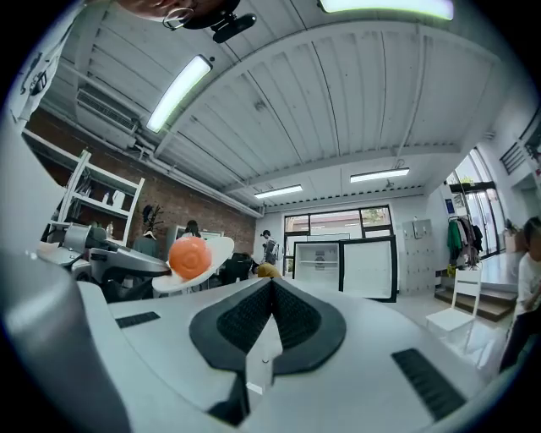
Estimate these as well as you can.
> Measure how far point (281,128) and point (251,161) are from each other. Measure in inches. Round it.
38
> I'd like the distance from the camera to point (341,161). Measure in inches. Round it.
80
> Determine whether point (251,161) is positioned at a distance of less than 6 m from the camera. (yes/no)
yes
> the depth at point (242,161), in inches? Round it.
98
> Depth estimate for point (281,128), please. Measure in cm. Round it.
170
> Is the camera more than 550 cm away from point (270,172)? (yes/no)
no
